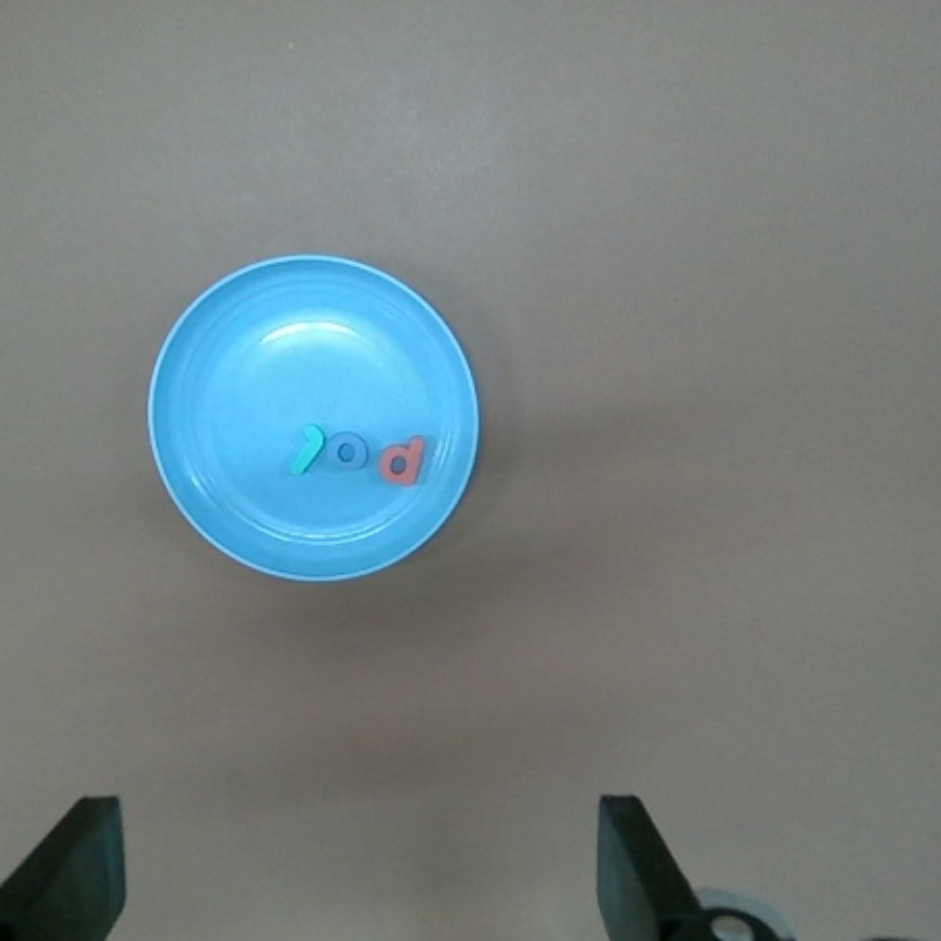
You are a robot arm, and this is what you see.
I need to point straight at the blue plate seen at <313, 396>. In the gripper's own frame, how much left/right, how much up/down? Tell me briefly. It's 0.05 m to the left and 0.10 m up.
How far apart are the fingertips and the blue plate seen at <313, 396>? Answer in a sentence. The blue plate seen at <313, 396> sits 0.36 m from the gripper's fingertips.
